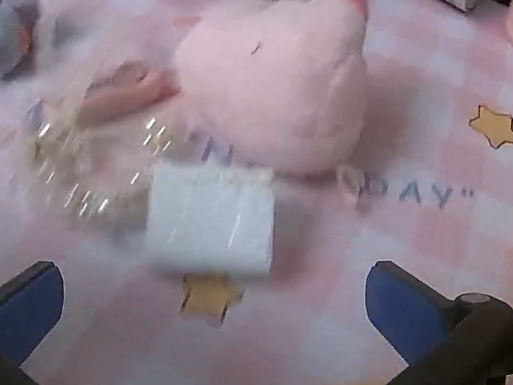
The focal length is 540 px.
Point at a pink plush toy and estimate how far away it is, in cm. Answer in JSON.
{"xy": [275, 80], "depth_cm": 22.4}
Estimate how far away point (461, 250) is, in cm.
24.4
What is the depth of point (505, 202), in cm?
26.5
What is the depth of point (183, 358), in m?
0.208
